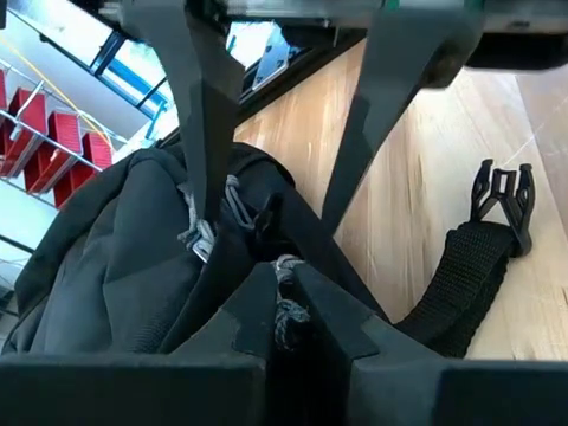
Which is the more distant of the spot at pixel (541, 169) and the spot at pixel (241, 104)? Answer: the spot at pixel (241, 104)
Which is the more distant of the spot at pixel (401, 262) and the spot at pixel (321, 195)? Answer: the spot at pixel (321, 195)
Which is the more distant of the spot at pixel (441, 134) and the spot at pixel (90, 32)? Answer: the spot at pixel (90, 32)
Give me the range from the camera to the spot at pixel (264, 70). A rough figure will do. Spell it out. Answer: sixteen inches
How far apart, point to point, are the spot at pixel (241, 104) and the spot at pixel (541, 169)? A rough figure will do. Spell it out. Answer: thirteen inches
